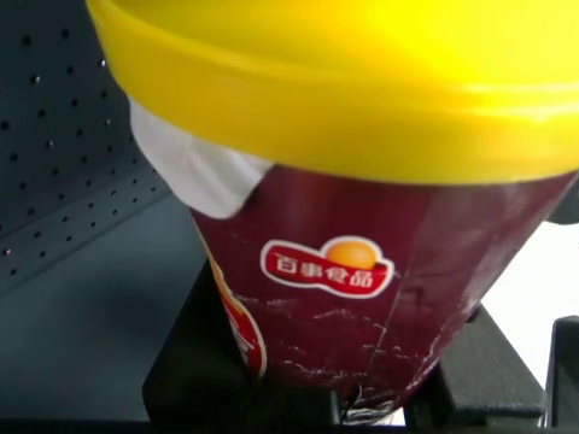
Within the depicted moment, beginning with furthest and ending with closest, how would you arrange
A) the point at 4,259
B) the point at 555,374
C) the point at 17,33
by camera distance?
the point at 555,374, the point at 4,259, the point at 17,33

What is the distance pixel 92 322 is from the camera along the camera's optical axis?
0.318 meters

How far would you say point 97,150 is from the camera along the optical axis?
32.7 cm

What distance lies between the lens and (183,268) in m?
0.383

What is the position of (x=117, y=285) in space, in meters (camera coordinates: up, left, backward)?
(-0.060, 0.151, -0.350)

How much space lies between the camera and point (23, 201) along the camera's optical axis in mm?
293

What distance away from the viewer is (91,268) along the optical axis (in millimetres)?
355

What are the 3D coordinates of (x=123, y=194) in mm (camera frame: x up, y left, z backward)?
(21, 158, -381)

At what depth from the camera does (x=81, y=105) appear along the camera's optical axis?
11.59 inches

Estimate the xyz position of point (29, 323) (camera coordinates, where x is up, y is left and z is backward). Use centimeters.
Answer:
(-8.2, 20.0, -30.4)

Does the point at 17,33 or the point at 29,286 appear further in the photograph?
the point at 29,286

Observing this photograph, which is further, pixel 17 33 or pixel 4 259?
pixel 4 259

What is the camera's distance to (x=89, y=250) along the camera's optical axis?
369 millimetres

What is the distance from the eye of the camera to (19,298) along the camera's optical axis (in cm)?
31.7

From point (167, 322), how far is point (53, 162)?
155 mm

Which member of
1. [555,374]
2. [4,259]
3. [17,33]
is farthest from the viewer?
[555,374]

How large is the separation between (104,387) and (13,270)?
124 mm

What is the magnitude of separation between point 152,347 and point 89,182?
14.9cm

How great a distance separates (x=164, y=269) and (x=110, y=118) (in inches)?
5.61

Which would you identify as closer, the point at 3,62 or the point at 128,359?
the point at 3,62

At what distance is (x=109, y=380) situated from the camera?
288 millimetres

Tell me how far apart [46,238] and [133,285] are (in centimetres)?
8.0

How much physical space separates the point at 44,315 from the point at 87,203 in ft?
0.322
